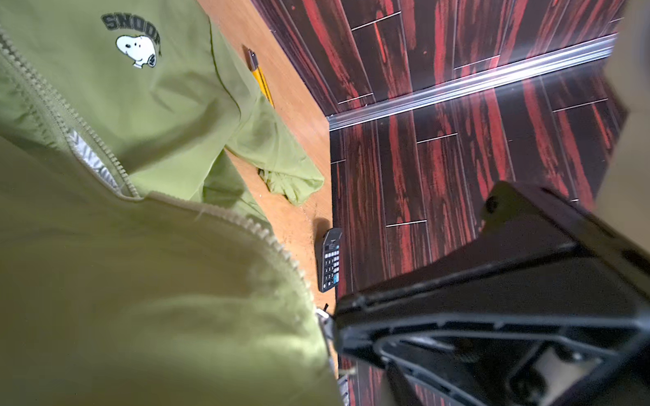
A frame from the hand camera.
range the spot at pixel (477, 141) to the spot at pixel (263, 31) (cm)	59.9
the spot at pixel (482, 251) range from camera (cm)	9.4
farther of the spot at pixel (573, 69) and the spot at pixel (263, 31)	spot at pixel (573, 69)
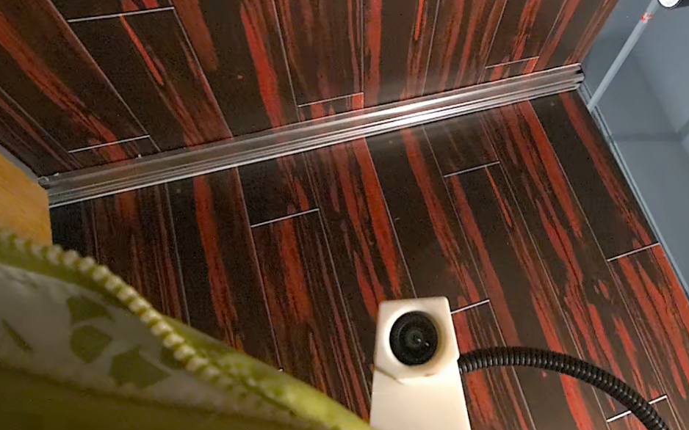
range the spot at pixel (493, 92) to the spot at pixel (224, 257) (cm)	55.8
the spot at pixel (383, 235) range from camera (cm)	83.4
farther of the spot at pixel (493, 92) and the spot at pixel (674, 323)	spot at pixel (493, 92)
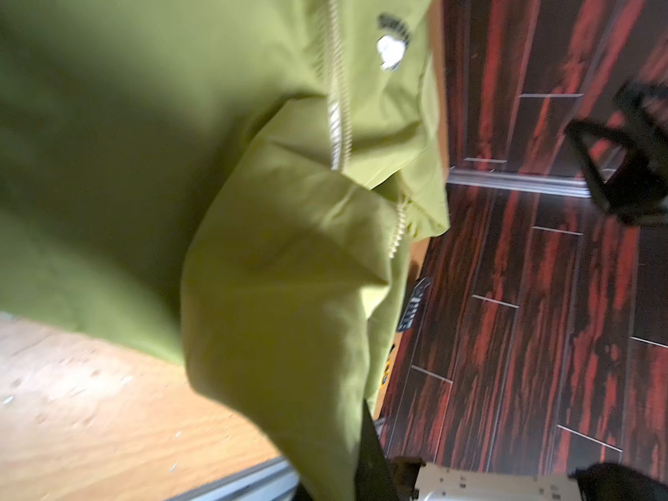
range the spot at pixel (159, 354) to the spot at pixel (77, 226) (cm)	8.1
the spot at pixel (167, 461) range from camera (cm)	18.5
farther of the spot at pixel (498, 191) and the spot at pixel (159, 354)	spot at pixel (498, 191)
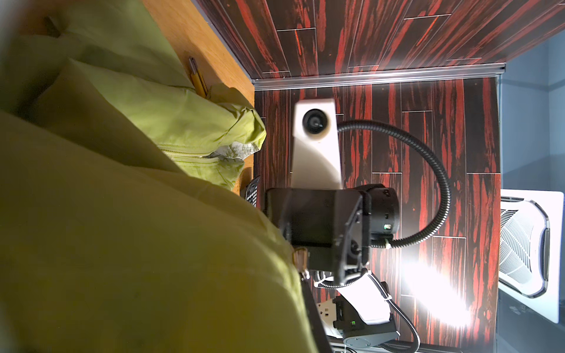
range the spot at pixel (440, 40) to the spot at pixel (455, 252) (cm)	68.9
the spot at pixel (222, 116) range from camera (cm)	35.4
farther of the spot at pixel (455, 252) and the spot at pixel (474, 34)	spot at pixel (455, 252)
